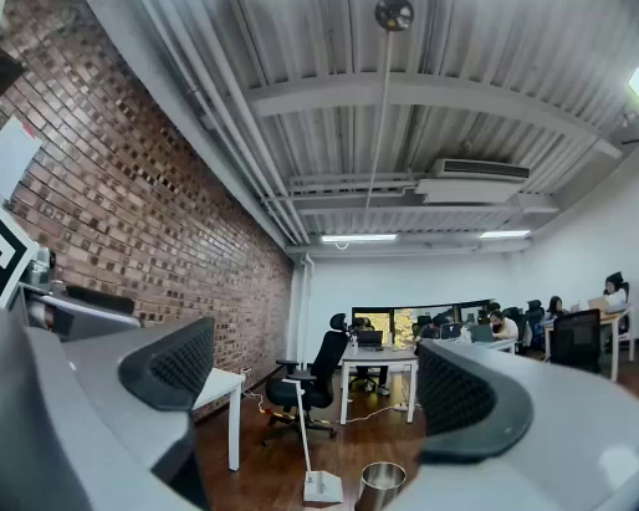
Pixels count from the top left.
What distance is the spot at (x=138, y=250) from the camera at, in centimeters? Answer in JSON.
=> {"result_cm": 86.5}
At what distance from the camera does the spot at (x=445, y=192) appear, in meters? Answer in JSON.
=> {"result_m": 2.028}
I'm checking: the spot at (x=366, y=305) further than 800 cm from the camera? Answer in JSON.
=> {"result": false}
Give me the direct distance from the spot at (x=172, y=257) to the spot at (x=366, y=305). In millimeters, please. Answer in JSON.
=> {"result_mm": 3681}
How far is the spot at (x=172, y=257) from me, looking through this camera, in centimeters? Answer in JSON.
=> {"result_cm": 113.9}
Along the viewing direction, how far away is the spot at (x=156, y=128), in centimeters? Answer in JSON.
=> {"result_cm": 81.9}
